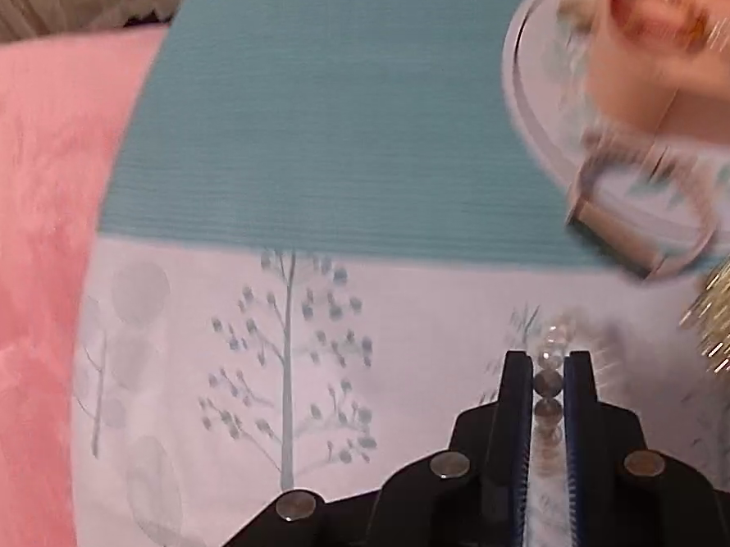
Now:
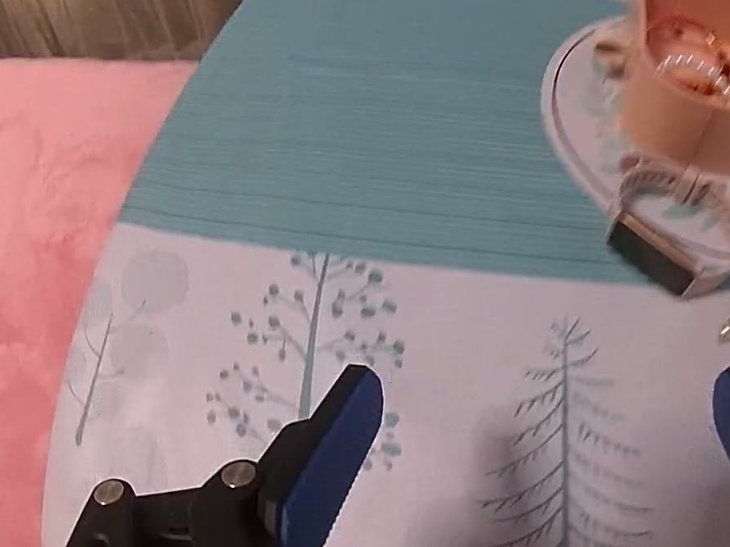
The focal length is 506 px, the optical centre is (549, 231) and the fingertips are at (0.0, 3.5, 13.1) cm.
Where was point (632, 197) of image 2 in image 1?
[594, 176]
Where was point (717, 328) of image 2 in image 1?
[677, 315]
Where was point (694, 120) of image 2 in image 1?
[660, 94]
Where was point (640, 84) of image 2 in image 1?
[606, 47]
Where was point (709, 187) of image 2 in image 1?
[676, 164]
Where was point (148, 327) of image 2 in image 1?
[140, 339]
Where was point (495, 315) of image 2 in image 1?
[456, 308]
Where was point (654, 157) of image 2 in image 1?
[618, 130]
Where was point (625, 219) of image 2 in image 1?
[583, 207]
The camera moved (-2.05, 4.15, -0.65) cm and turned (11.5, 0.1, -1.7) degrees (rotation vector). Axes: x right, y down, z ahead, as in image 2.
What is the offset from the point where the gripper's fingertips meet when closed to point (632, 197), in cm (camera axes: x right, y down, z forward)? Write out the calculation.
Same point in image 1: (594, 176)
Lens distortion: small
Corrected for the turn = (594, 176) rotated by (-11.5, -0.1, 1.7) degrees = (593, 279)
Shift in y = 279 - 197 = 82 px
Pixels from centre = 279 - 231 = 48 px
Depth = (focal length * move down - pixels from centre * move ahead) / shift = (506 * 4.15 - 48 * (-0.65)) / 82 = (2099.9 - (-31.2)) / 82 = 2131.1 / 82 = 26.0 cm
Right of the camera = (x - centre x) * depth / focal length = (632 - 549) * 26.0 / 506 = 4.3 cm
Down from the camera = (y - centre y) * depth / focal length = (197 - 231) * 26.0 / 506 = -1.7 cm
Offset = (right, down, depth) - fingertips = (4.3, -1.7, 26.0) - (0.0, 3.5, 13.1) = (4.3, -5.2, 12.9) cm
Would closing now pinch that exact spot? no
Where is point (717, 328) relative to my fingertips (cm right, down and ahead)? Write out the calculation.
Same point in image 1: (677, 315)
Lens distortion: small
Corrected for the turn = (677, 315) rotated by (-11.5, -0.1, 1.7) degrees = (679, 428)
Shift in y = 428 - 328 = 100 px
Pixels from centre = 428 - 231 = 197 px
Depth = (focal length * move down - pixels from centre * move ahead) / shift = (506 * 4.15 - 197 * (-0.65)) / 100 = (2099.9 - (-128.05)) / 100 = 2227.95 / 100 = 22.3 cm
Right of the camera ~ 7.8 cm
Down from the camera ~ 4.5 cm
Offset = (right, down, depth) - fingertips = (7.8, 4.5, 22.3) - (0.0, 3.5, 13.1) = (7.8, 1.0, 9.2) cm
Would closing now pinch that exact spot? no
